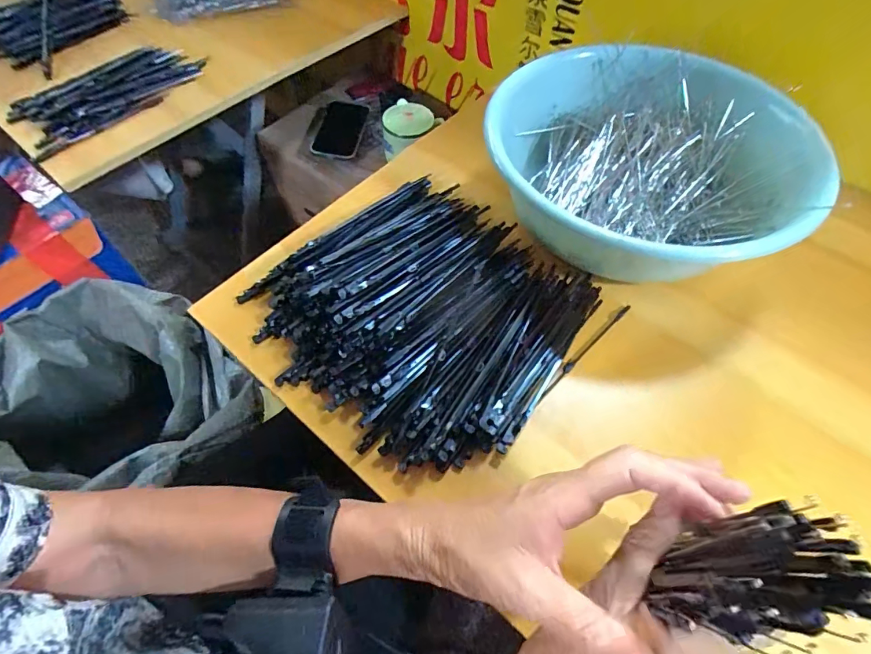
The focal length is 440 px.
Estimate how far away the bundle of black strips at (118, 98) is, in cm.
61.0
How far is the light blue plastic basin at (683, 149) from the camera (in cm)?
43.5
